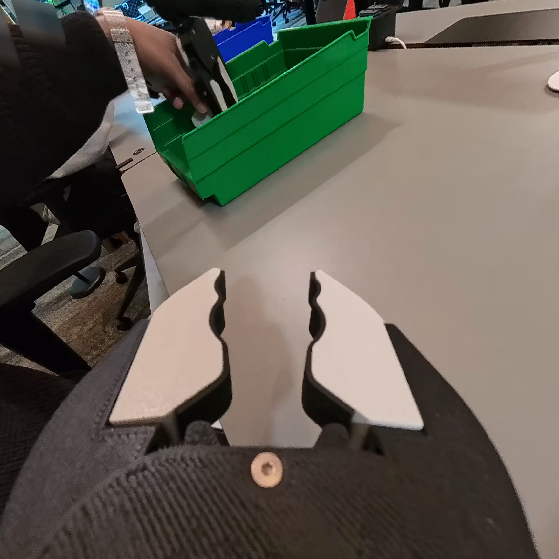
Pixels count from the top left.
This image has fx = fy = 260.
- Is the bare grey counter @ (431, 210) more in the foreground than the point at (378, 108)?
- Yes
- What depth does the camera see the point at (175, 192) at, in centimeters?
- 45.0 centimeters
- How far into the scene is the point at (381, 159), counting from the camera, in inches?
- 13.0 inches
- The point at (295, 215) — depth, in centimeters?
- 31.4 centimeters
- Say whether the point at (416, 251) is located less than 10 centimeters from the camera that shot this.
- No
